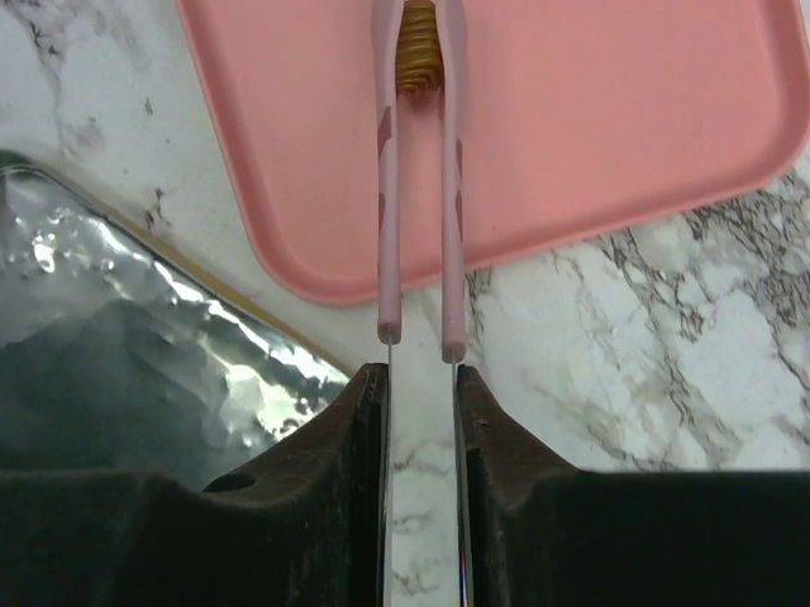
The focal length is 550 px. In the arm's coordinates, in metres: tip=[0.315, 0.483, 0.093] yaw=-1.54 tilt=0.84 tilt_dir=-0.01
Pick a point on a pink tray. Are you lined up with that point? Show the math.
Pink tray: at (643, 100)
Spot straight below the gripper: (424, 347)
Error right in the image ≈ 0.086 m
Error up in the image ≈ 0.095 m
Image right, in the arm's axes = (cos(yaw), sin(yaw)) = (cos(-1.54), sin(-1.54)) = (0.031, -1.000)
Image up, in the arm's axes = (-sin(yaw), cos(yaw)) = (1.000, 0.031)
Move = error right × image right + error up × image up = 0.086 × (0.031, -1.000) + 0.095 × (1.000, 0.031) = (0.098, -0.083) m
Goal = tip + move = (0.315, 0.483) + (0.098, -0.083) = (0.413, 0.400) m
Distance to move = √(0.098² + (-0.083)²) = 0.128 m
Lined up (within 0.02 m)? 0.128 ≥ 0.02, so no
